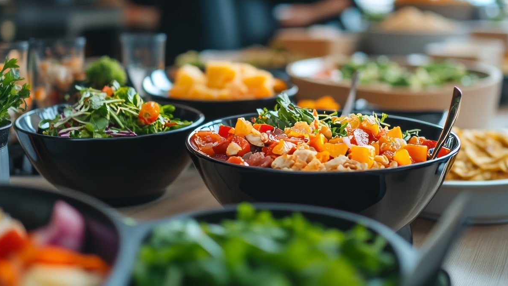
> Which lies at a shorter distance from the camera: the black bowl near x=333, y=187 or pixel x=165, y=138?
the black bowl near x=333, y=187
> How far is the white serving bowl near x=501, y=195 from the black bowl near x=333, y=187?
25.2 centimeters
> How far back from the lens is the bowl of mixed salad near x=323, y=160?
94.3 centimeters
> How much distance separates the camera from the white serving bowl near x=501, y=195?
106.8 centimeters
